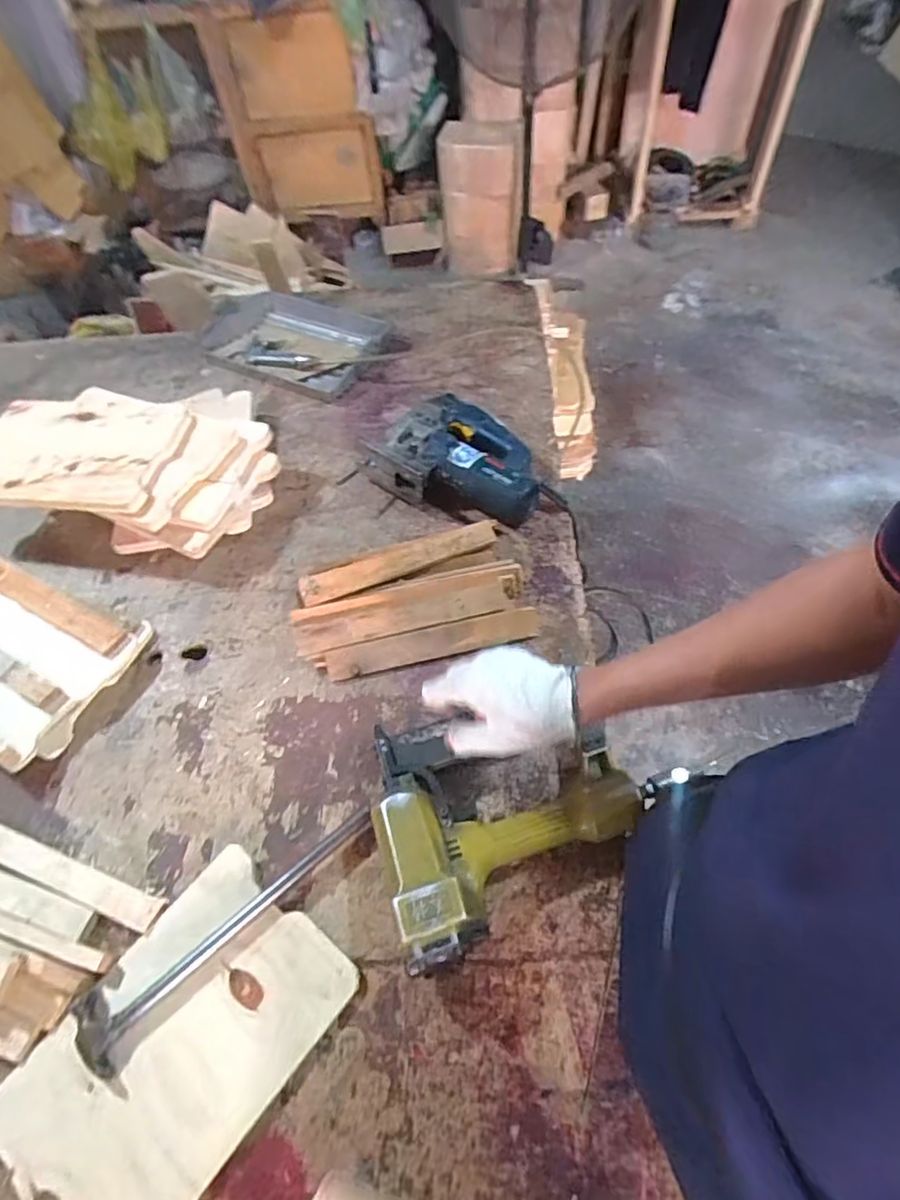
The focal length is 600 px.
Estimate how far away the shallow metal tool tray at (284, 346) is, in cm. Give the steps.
Opposite edges: (224, 302), (378, 354)
Real size ~ 29.6 cm
Size in the image = sqrt((378 - 224)**2 + (354 - 302)**2) = 163 px
Depth = focal length * real size / size in the image = 600 * 29.6 / 163 = 109.0 cm
